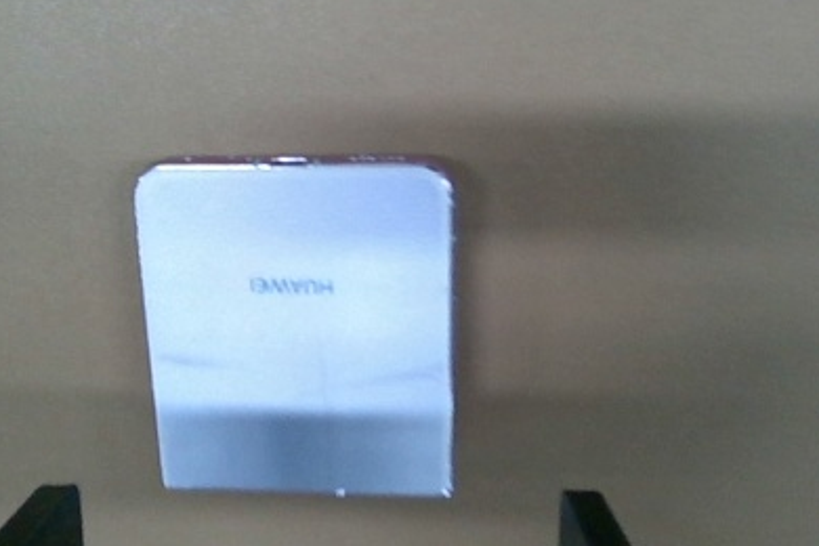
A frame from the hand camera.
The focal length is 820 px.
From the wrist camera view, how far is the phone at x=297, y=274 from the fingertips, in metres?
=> 0.052
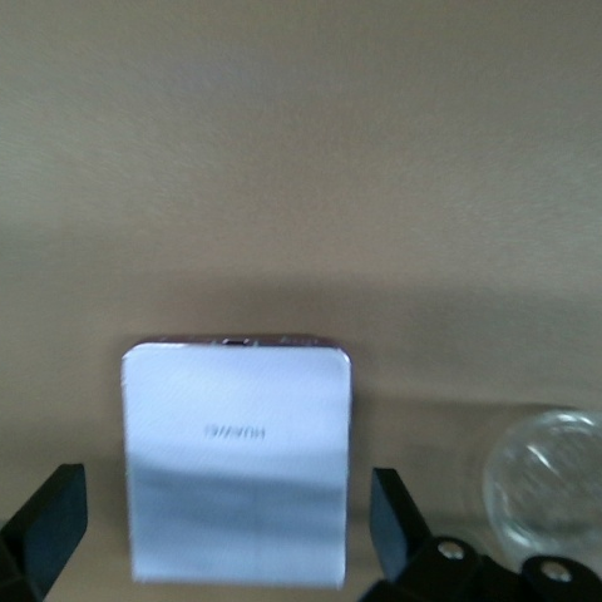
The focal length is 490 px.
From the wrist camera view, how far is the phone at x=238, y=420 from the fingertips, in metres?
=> 0.022
